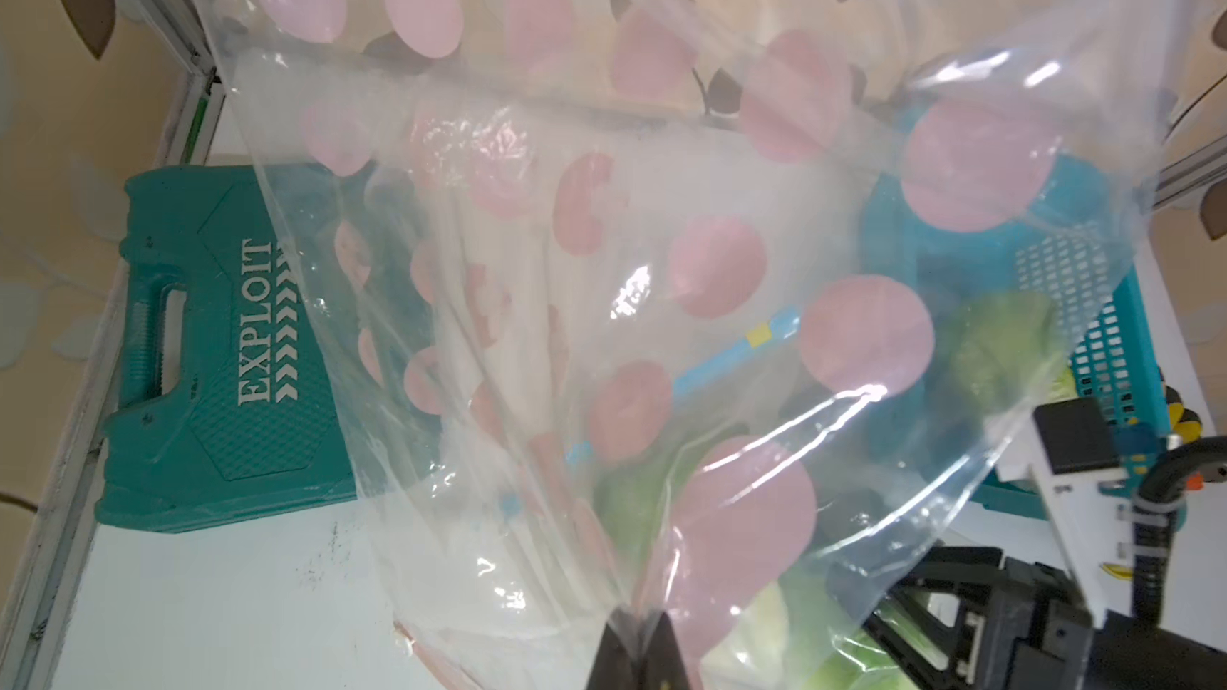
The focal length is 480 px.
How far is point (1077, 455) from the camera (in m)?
0.224
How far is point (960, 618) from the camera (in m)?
0.231
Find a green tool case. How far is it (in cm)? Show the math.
Position in the image: (215, 353)
Endpoints: (160, 169), (229, 522)
Apparent span = √((229 − 160)² + (522 − 169)²) = 360 px
Real span ≈ 26.9 cm
Distance from the camera = focal length × real span ÷ apparent span = 480 × 26.9 ÷ 360 = 35.9 cm
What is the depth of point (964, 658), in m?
0.225
